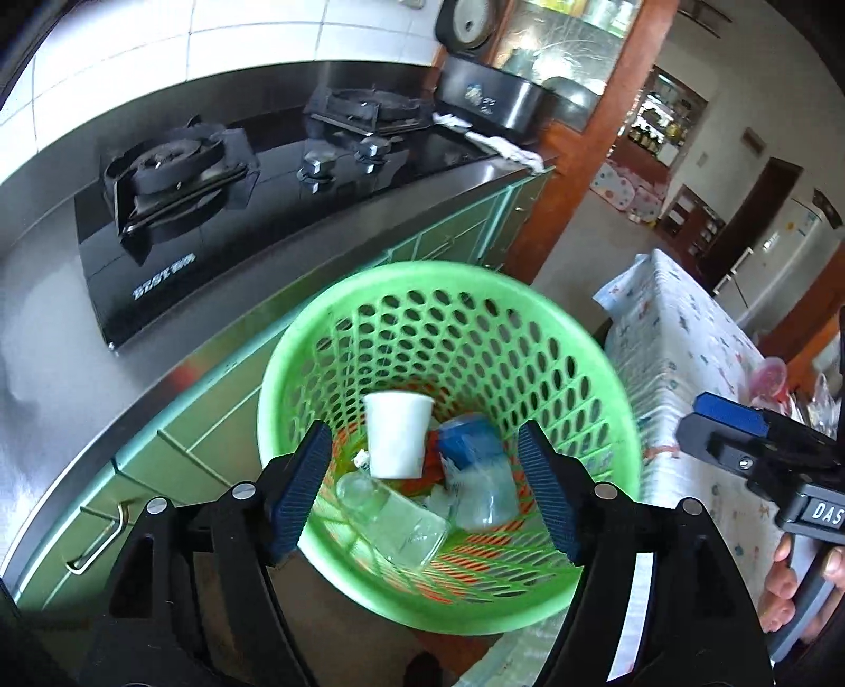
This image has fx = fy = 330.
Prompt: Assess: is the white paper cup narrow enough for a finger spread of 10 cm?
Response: yep

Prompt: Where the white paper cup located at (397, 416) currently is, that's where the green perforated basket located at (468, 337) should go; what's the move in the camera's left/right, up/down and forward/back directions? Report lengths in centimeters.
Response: left: 6.9, down: 7.5, back: 1.6

